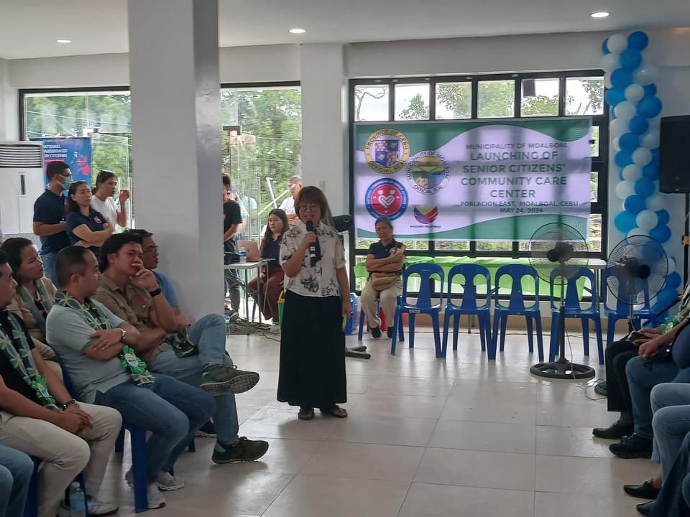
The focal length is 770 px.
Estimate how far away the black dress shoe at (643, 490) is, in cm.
370.3
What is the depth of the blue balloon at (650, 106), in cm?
765.6
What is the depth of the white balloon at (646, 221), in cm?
773.8
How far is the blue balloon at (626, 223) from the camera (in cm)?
794.1
